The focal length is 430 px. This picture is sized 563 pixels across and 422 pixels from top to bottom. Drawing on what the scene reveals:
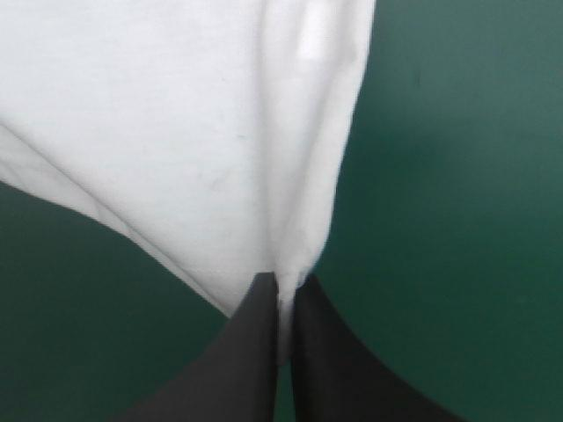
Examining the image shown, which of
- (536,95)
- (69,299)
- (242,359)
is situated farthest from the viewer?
(69,299)

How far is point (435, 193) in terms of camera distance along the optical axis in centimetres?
17.0

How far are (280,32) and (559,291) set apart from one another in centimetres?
15.0

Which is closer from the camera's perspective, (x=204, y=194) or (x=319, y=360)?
(x=319, y=360)

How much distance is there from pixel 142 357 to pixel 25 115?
0.122 metres

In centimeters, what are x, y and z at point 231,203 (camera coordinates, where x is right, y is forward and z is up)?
(-1.9, 17.1, -0.5)

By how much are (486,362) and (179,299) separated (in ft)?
0.452

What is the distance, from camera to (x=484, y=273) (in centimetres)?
17.8

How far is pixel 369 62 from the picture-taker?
158 millimetres

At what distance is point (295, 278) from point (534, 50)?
0.381ft

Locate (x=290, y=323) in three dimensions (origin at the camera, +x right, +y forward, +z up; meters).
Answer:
(0.003, 0.108, -0.033)

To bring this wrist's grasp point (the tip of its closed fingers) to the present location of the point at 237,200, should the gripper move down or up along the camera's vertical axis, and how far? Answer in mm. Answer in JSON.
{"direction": "up", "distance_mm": 28}

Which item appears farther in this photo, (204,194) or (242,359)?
(204,194)

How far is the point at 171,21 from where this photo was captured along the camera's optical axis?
6.30 inches

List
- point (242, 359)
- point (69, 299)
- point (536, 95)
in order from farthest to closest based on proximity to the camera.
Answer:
point (69, 299) → point (536, 95) → point (242, 359)

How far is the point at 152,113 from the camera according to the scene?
0.168 m

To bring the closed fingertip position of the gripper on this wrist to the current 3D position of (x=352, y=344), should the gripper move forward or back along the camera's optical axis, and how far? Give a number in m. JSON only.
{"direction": "back", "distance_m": 0.039}

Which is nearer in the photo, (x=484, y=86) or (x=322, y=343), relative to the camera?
(x=322, y=343)

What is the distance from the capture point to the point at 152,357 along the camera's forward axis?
8.32 inches

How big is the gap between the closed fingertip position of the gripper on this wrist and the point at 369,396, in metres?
0.058

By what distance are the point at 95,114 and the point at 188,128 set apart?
1.45 inches

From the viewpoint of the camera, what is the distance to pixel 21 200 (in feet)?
0.627

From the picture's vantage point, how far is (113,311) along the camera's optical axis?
0.673ft

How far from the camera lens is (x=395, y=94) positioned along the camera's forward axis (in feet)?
0.526

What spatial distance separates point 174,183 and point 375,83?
8.5 centimetres

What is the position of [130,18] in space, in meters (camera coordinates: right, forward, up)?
(-0.055, 0.161, 0.064)

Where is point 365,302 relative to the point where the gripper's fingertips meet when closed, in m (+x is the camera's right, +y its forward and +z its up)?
(0.035, 0.066, -0.016)
